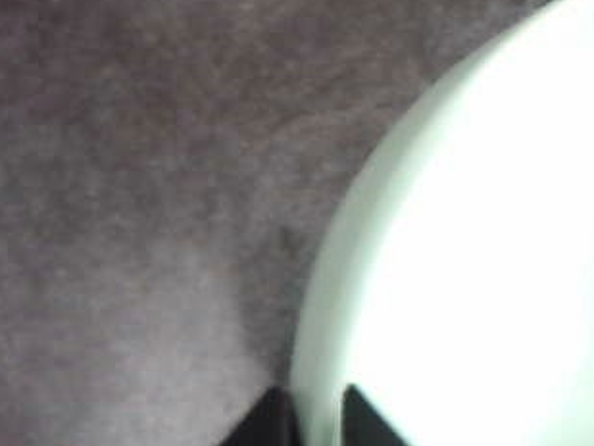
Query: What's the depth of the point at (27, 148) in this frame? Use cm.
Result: 14.6
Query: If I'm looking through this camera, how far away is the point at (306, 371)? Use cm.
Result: 11.7
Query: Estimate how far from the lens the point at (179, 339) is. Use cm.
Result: 15.7
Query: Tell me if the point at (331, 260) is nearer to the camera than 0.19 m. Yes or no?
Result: Yes.
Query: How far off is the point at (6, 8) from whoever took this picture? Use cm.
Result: 14.3
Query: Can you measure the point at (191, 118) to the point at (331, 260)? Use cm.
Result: 4.1
